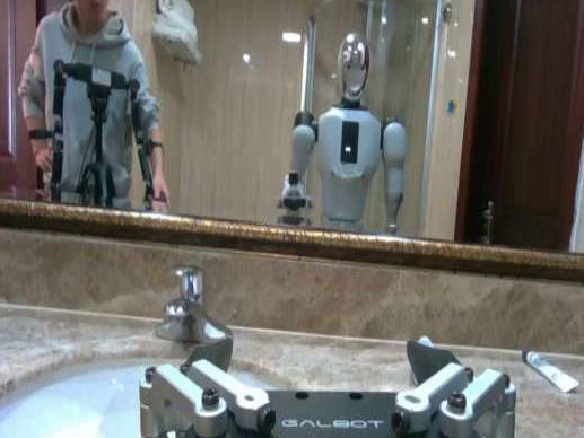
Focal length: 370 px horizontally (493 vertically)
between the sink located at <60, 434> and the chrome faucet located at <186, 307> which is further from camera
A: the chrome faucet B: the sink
A
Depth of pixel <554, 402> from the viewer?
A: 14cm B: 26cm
B
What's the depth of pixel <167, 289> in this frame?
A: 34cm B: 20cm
A
